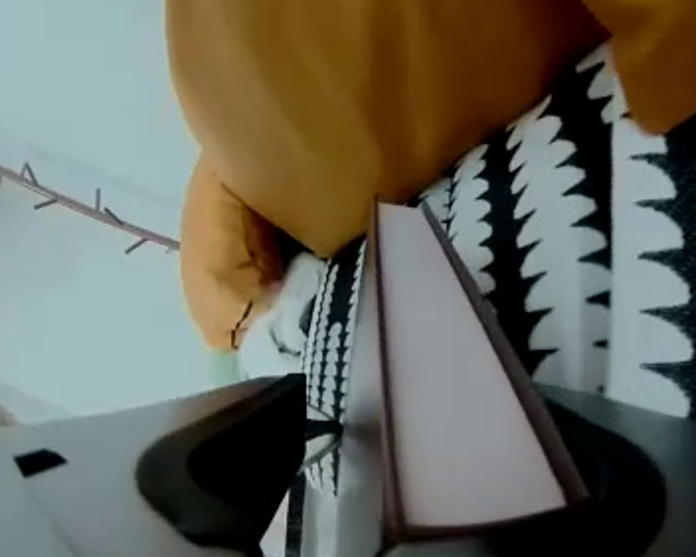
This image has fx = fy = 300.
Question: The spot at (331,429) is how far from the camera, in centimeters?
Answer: 27.7 cm

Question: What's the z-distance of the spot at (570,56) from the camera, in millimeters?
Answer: 97 mm

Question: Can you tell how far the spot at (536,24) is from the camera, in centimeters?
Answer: 8.9 cm

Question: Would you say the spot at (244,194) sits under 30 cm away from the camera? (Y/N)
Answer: N

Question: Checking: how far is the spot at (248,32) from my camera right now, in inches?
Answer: 6.3 in

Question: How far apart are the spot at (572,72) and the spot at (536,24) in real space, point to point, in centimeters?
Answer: 3.5 cm

